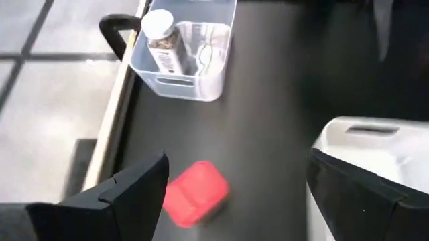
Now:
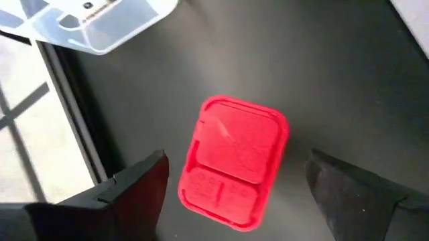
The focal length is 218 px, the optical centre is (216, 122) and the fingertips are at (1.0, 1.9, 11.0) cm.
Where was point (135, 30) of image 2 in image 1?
[185, 97]
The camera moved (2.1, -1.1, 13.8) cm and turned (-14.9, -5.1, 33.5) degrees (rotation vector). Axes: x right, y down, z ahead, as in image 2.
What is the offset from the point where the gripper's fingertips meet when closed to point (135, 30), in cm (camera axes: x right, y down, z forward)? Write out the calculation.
Match in image 1: (185, 97)
Lens distortion: small
Without the rotation = (185, 97) rotated by (14.9, 5.1, -33.5) degrees = (177, 58)
Shift in x = 177 - 135 = 42 px
Pixels from centre = 177 - 216 = -39 px
Depth = (focal length · move right - pixels from centre · move ahead) / shift = (218 · 2.1 - (-39) · 13.8) / 42 = (457.8 - (-538.2)) / 42 = 996 / 42 = 23.7 cm
Right of the camera ≈ -9.0 cm
Down from the camera ≈ -10.1 cm
From the fingertips = (right, down, depth) - fingertips = (-9.0, -10.1, 23.7) - (1.0, 1.9, 11.0) = (-10.0, -12.0, 12.7) cm
If I closed now, would that point be between the fingertips? no
